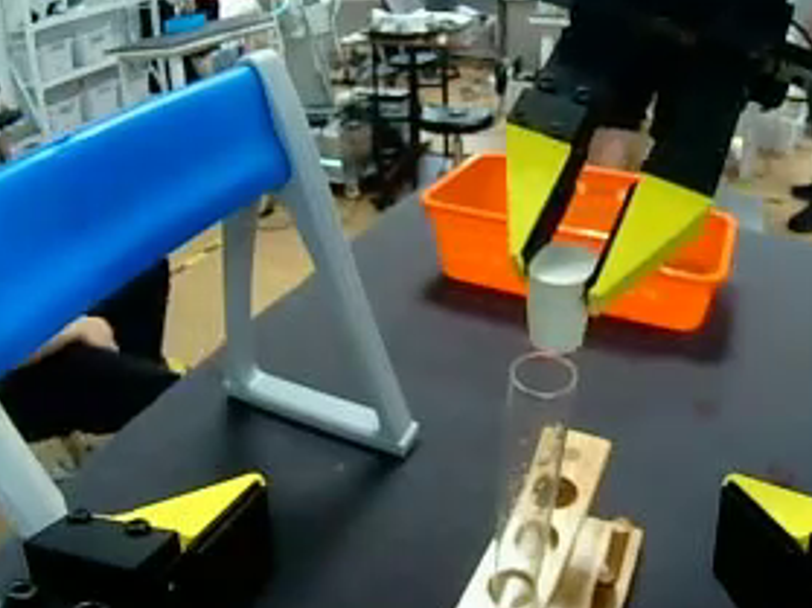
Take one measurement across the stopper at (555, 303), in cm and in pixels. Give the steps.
Actual size ≈ 2.9 cm
Endpoints: (546, 350), (568, 244)
Size in the image = √((568 − 546)² + (350 − 244)²) = 108 px
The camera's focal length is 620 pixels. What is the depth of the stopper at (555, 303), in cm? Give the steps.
Distance = focal length × actual size ÷ size in the image = 620 × 2.9 ÷ 108 = 16.6 cm
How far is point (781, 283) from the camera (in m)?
0.616
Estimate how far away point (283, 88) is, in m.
0.325
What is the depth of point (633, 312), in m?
0.558
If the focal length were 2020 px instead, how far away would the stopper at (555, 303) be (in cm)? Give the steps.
Distance = focal length × actual size ÷ size in the image = 2020 × 2.9 ÷ 108 = 54.2 cm
